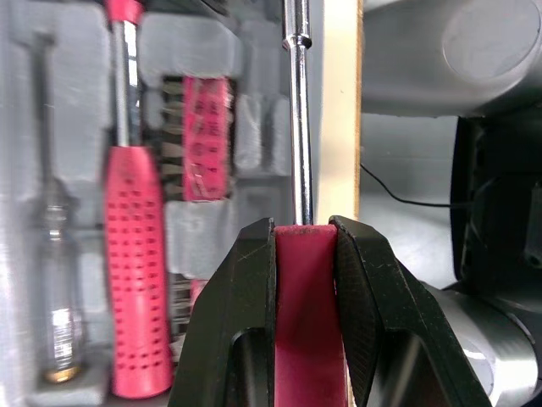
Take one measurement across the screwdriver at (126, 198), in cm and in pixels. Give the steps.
Physical size: about 2.1 cm
Edges: (105, 200), (162, 197)
Size in the image = sqrt((162 - 105)^2 + (200 - 197)^2) = 57 px
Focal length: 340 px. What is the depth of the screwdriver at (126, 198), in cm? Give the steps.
Distance = focal length * physical size / size in the image = 340 * 2.1 / 57 = 12.5 cm
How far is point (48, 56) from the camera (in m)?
0.120
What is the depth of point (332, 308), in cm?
8.4
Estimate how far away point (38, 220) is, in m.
0.126
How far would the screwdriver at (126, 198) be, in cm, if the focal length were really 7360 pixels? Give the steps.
Distance = focal length * physical size / size in the image = 7360 * 2.1 / 57 = 271.2 cm
